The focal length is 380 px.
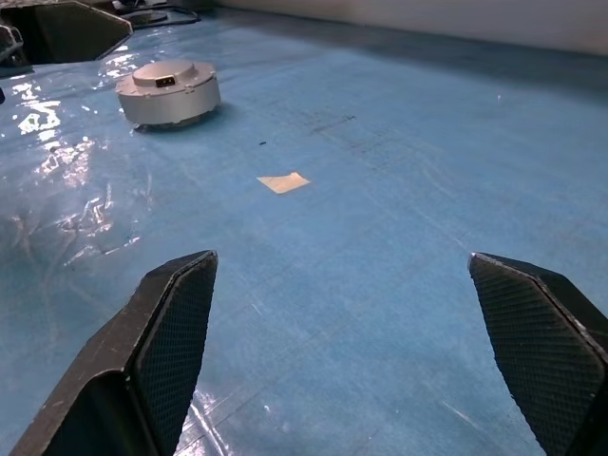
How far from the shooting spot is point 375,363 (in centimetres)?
14.8

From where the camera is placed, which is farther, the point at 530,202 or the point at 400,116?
the point at 400,116

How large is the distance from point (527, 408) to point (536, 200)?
190 mm

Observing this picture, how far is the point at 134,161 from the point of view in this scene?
300 mm

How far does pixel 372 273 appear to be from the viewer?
187mm

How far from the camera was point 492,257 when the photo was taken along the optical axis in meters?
0.091

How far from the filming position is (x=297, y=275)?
0.188 meters

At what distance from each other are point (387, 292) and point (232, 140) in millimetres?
204

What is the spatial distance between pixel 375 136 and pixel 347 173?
6.9 centimetres

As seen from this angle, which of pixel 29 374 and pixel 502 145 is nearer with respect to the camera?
pixel 29 374

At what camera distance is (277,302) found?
0.175 m

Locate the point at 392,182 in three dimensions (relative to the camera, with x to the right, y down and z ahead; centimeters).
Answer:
(6.4, -3.0, 25.3)

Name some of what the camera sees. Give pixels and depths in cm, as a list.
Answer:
- closed motor housing [169,92]: 31.6 cm

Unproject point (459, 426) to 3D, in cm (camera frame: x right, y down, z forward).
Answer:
(5.5, 6.9, 12.7)

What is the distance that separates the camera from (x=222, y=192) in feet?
0.833

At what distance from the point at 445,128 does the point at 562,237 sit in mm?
150

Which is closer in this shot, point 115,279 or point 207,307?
point 207,307

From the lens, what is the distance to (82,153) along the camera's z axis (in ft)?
1.047
